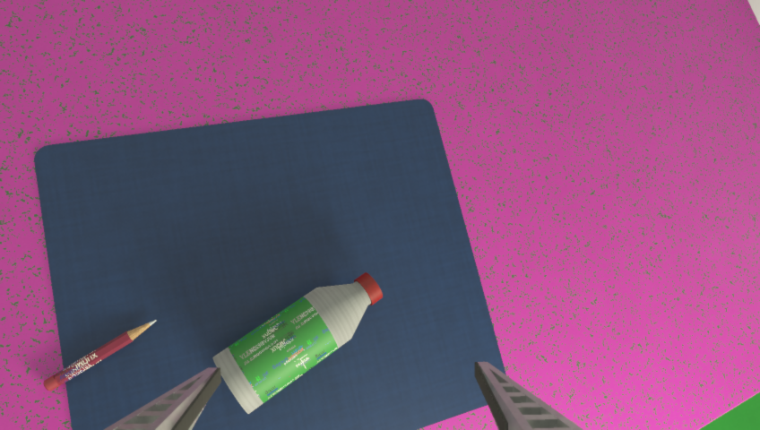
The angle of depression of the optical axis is 70°.
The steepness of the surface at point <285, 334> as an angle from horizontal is 23°.
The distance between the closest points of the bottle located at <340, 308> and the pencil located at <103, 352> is 2.5 inches.
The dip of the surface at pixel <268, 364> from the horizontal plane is 2°.
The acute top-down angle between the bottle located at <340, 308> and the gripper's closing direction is 34°.
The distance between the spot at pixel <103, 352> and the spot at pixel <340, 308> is 8.2 inches.
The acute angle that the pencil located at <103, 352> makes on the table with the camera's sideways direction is 34°.
